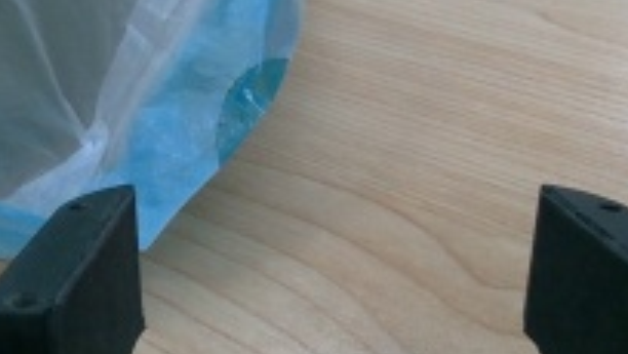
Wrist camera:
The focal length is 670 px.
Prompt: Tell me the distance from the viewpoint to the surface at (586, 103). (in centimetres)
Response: 19.1 cm.

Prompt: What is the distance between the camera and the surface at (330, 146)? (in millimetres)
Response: 188 mm.

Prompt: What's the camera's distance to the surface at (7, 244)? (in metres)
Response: 0.158 m.

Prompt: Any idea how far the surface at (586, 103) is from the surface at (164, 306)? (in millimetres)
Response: 127 mm.

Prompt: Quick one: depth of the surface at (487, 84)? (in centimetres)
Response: 20.1 cm.

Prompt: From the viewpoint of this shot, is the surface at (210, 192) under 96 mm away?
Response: No.

